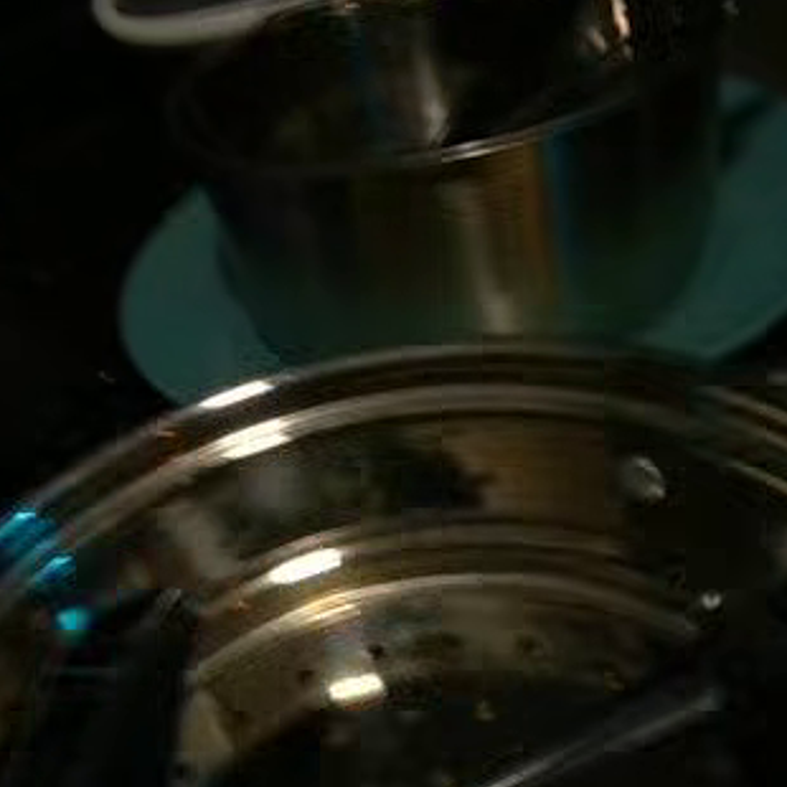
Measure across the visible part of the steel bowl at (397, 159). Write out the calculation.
Actual span ≈ 13.6 cm
Endpoints: (202, 174), (716, 137)
Apparent span = sqrt((716 - 202)^2 + (174 - 137)^2) = 515 px
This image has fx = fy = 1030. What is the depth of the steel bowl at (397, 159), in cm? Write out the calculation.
Depth = focal length * actual span / apparent span = 1030 * 13.6 / 515 = 27.2 cm
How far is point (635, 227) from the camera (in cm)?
26.4
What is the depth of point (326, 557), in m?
0.212
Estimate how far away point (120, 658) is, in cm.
9.5
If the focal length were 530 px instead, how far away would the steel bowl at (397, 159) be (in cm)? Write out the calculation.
Depth = focal length * actual span / apparent span = 530 * 13.6 / 515 = 14.0 cm
